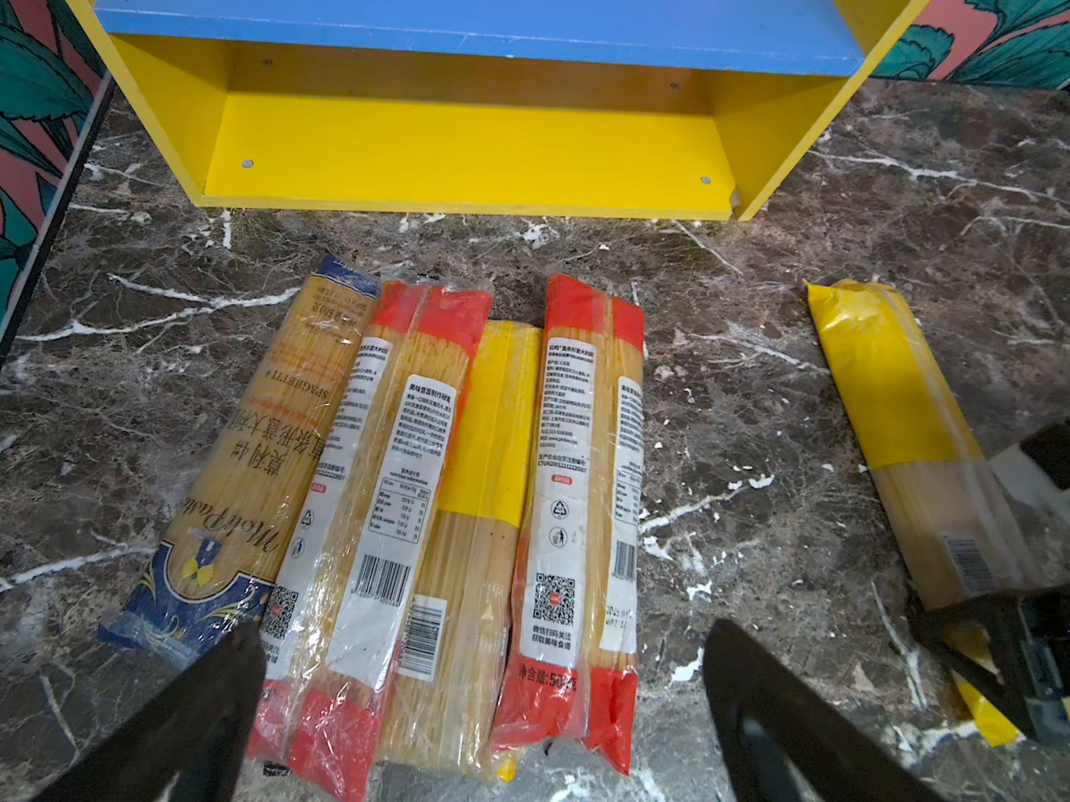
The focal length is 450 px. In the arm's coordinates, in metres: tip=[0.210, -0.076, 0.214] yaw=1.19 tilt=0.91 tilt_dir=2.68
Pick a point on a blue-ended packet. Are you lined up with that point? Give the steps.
Blue-ended packet: at (262, 451)
Spot straight below the gripper: (449, 625)
Offset right in the image ~ -0.118 m
Offset up in the image ~ 0.092 m
Image right, in the arm's axes = (cos(yaw), sin(yaw)) = (cos(1.19), sin(1.19)) = (0.372, 0.928)
Image up, in the arm's axes = (-sin(yaw), cos(yaw)) = (-0.928, 0.372)
Move = offset right * image right + offset up * image up = -0.118 * (0.372, 0.928) + 0.092 * (-0.928, 0.372) = (-0.129, -0.075) m
Target = tip + move = (0.210, -0.076) + (-0.129, -0.075) = (0.081, -0.151) m
Distance to move = sqrt((-0.129)**2 + (-0.075)**2) = 0.149 m
Lined up (within 0.02 m)? 0.149 >= 0.02, so no
